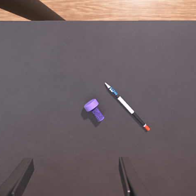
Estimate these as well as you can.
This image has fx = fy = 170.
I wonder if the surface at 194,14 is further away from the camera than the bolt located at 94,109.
yes
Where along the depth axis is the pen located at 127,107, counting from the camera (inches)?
about 14.8 inches
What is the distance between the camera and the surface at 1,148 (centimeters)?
about 42.6 centimeters
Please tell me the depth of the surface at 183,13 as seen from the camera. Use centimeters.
about 116.7 centimeters
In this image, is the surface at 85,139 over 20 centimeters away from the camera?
yes
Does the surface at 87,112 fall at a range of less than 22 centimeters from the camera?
no
